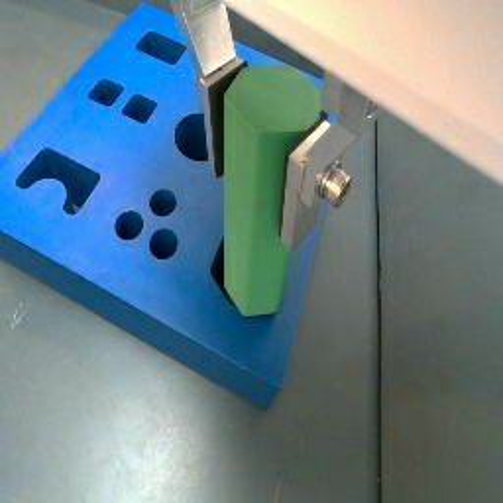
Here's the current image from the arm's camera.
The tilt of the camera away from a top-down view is 33 degrees.
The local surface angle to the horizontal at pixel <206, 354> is 89 degrees.
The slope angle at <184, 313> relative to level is 0 degrees.
